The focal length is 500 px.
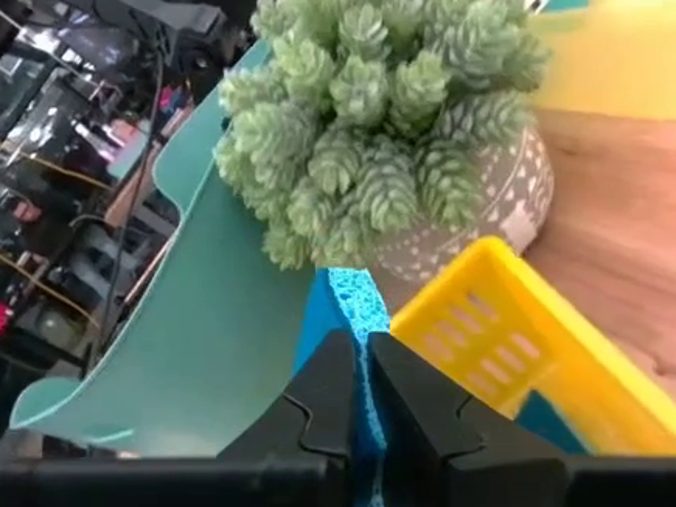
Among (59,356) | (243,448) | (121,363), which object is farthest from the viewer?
(59,356)

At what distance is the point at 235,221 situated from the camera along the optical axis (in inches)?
9.58

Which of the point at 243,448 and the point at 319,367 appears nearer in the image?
the point at 243,448

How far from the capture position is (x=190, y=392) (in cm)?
21.9

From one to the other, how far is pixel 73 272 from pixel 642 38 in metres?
4.263

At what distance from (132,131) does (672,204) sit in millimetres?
1894

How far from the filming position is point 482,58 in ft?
0.530

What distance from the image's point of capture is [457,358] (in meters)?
0.176

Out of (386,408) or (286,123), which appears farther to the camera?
(286,123)

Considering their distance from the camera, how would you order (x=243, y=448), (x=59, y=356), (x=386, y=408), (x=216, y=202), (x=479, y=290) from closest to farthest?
(x=243, y=448) < (x=386, y=408) < (x=479, y=290) < (x=216, y=202) < (x=59, y=356)

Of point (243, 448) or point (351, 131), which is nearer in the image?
point (243, 448)

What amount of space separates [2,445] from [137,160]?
11.812ft

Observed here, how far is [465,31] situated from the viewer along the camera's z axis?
16.2 centimetres

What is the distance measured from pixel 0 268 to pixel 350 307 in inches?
180.50

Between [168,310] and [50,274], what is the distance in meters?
4.254

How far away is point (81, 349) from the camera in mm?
4039

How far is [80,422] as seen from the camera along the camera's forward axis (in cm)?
22.3

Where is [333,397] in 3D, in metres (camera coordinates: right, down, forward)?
(-0.001, 0.021, 0.073)

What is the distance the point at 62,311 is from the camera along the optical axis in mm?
3933

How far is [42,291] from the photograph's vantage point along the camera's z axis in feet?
12.667

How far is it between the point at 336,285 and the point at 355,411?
4.6 centimetres

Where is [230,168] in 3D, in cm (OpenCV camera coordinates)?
(-4.7, -3.6, 21.8)

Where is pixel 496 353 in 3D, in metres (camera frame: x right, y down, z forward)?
(0.054, 0.035, 0.174)
